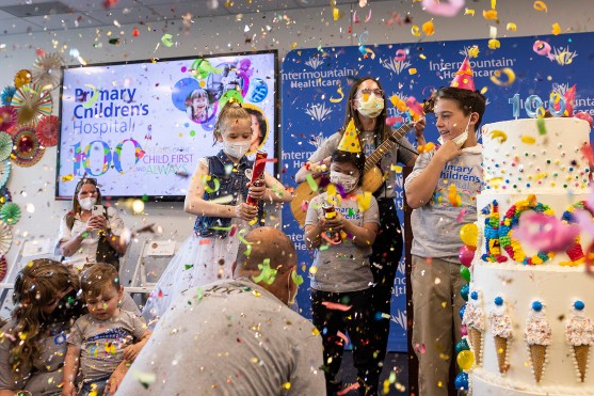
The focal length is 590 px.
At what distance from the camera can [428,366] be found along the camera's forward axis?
8.26 ft

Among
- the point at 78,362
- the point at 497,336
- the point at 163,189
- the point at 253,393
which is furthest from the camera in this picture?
the point at 163,189

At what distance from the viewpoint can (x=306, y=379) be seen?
1462mm

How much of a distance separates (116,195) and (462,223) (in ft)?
12.8

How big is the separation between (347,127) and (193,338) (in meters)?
2.01

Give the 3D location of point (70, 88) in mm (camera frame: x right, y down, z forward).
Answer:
(-2219, -1078, 5843)

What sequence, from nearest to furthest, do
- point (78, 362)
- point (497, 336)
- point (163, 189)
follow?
point (497, 336)
point (78, 362)
point (163, 189)

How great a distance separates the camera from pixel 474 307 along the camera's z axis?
6.39ft

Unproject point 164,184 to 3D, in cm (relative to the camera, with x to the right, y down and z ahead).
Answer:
(-123, -13, 552)

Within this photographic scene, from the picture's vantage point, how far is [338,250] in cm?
307

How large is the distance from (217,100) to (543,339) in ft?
14.1

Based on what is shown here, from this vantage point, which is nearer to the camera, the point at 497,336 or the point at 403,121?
the point at 497,336

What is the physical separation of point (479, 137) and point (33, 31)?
14.8ft

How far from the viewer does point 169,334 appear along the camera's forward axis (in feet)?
4.75

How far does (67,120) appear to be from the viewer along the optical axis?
5852 millimetres

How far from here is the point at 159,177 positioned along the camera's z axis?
18.2ft

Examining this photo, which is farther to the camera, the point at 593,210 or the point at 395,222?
the point at 395,222

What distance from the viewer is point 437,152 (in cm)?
251

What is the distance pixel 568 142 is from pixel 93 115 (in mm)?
4854

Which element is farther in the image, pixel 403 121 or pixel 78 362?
pixel 403 121

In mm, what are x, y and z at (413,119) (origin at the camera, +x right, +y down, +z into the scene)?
(653, -443, 3328)

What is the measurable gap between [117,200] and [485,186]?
4.29 m

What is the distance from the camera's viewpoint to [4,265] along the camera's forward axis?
225 inches
